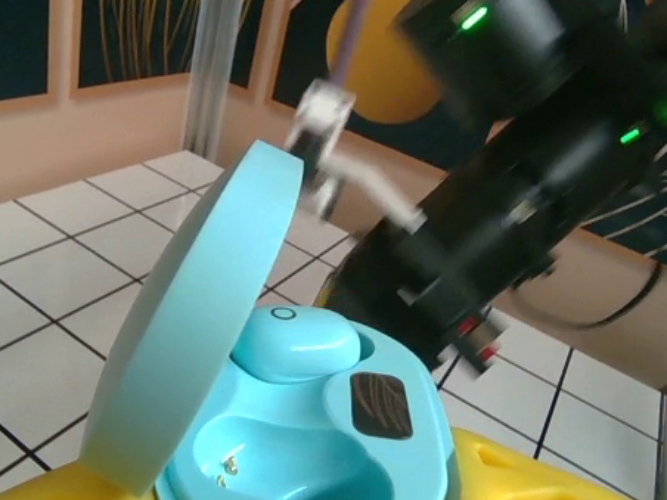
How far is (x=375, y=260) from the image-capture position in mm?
255

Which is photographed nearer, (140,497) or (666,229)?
(140,497)

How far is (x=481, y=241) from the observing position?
25.5 centimetres

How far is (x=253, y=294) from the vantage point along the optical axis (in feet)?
0.212

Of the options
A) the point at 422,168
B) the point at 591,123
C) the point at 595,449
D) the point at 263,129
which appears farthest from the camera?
the point at 263,129

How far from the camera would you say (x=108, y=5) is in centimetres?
66.4

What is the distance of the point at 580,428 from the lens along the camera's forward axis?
57.4 centimetres

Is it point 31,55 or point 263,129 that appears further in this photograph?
point 263,129

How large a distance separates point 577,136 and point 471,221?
0.186ft

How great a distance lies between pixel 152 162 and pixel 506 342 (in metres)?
0.526

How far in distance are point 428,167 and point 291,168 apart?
28.23 inches

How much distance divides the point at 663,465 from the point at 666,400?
117 millimetres

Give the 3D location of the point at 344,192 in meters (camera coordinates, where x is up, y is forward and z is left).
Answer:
(0.081, 0.835, -0.014)

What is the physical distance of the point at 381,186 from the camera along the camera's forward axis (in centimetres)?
25.8

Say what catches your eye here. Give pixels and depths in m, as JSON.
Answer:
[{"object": "teal charging case", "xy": [307, 487], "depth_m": 0.074}]

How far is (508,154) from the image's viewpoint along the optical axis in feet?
0.858

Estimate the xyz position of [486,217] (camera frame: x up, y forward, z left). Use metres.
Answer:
(0.014, 0.255, -0.065)

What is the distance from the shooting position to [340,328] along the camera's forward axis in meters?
0.093
